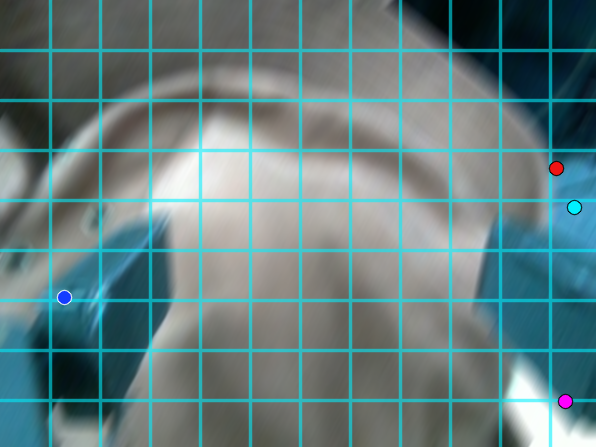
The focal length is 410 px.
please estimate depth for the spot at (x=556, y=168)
1646mm

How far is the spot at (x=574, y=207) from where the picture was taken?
1494mm

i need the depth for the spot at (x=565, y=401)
75mm

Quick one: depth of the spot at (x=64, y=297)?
63mm

